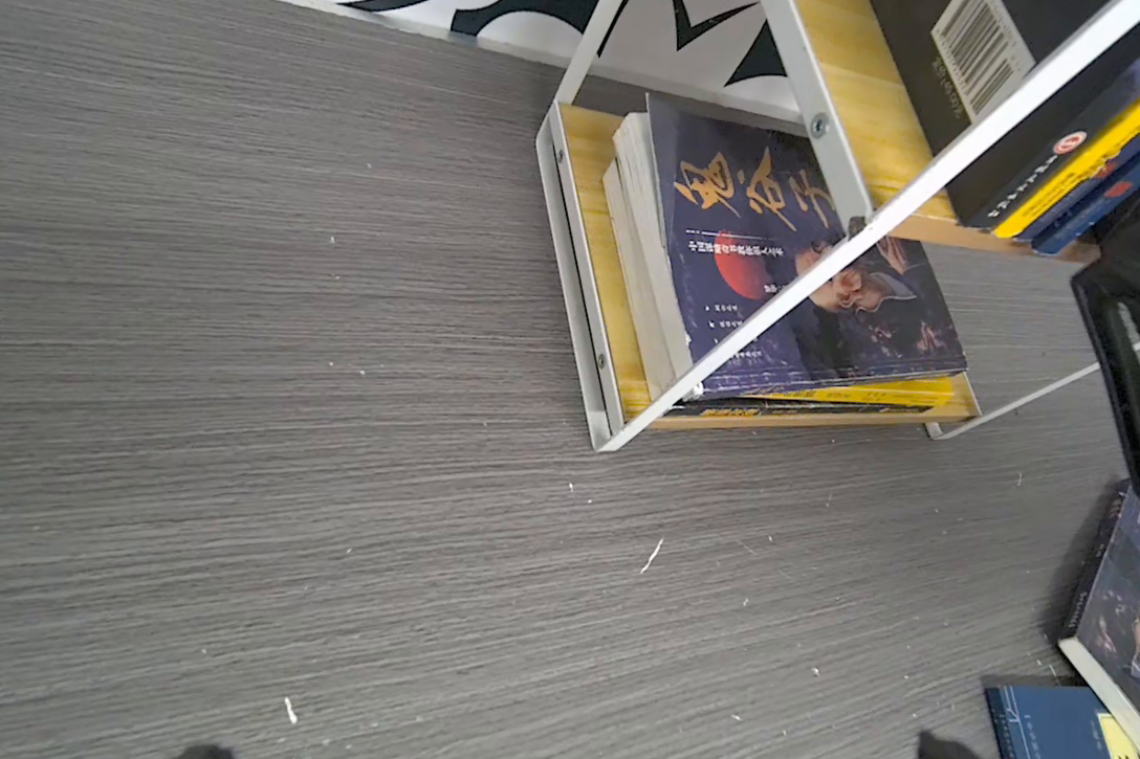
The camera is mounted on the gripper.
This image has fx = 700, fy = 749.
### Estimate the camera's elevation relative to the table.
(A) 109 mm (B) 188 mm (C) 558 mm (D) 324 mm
(D)

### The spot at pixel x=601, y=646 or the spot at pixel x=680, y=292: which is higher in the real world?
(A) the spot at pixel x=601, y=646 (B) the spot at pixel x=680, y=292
(B)

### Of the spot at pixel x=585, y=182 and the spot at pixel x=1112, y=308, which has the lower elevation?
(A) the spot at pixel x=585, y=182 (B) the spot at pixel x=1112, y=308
(A)

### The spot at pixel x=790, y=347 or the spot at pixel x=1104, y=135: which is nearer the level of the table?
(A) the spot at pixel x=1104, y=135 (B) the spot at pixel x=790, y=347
(B)

